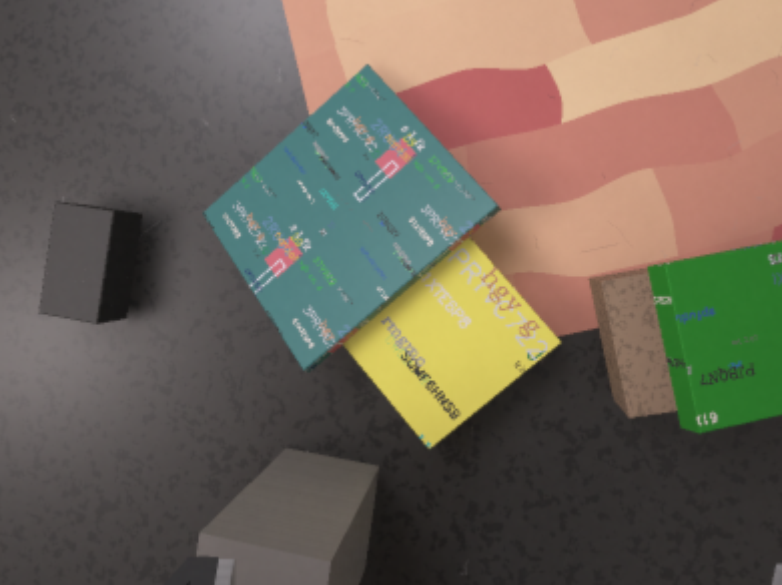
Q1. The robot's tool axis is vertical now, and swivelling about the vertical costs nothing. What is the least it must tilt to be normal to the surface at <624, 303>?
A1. ~0 deg

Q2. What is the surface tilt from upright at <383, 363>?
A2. ~90 deg

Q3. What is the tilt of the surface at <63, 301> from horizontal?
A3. ~0 deg

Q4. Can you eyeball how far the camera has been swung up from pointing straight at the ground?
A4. ~8 deg

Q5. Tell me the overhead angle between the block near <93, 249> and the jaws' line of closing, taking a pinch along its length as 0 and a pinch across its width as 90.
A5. ~82 deg

